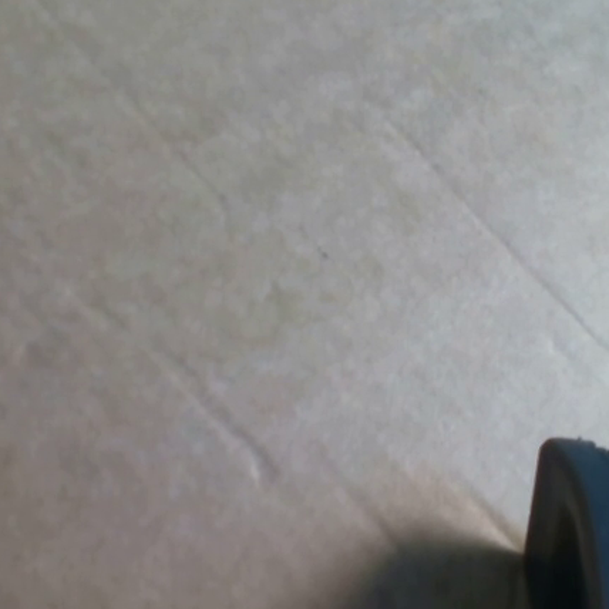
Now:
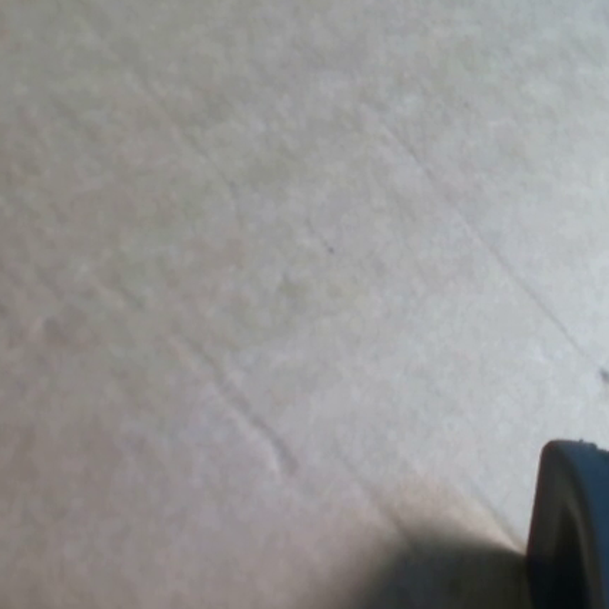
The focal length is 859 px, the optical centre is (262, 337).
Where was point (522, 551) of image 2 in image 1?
[520, 549]
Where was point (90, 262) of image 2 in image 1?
[73, 285]
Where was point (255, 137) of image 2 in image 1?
[247, 147]
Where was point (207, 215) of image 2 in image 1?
[193, 230]
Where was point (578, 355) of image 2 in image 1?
[595, 346]
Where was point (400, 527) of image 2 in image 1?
[386, 529]
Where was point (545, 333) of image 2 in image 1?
[558, 325]
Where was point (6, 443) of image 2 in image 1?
out of view
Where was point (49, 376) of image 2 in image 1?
[29, 397]
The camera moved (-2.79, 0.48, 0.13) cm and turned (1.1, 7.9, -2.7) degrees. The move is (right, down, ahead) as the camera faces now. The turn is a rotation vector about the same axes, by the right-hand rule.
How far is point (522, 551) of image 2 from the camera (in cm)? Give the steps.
Same point in image 1: (520, 549)
Lens distortion: small
Without the rotation = (520, 549) rotated by (-1.1, -7.9, 2.7) degrees = (386, 569)
Parallax in x = 386 - 522 = -136 px
Pixels from centre = 386 - 262 = 124 px
Depth = (focal length × move right - pixels from centre × move ahead) / parallax = (859 × (-2.79) - 124 × 0.13) / (-136) = (-2396.61 - 16.12) / (-136) = -2412.73 / (-136) = 17.7 cm
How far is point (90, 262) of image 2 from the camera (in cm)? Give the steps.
Same point in image 1: (73, 285)
Lens distortion: small
Without the rotation = (73, 285) rotated by (-1.1, -7.9, 2.7) degrees = (-53, 288)
Parallax in x = -53 - 90 = -143 px
Pixels from centre = -53 - 262 = -315 px
Depth = (focal length × move right - pixels from centre × move ahead) / parallax = (859 × (-2.79) - (-315) × 0.13) / (-143) = (-2396.61 - (-40.95)) / (-143) = -2355.66 / (-143) = 16.5 cm
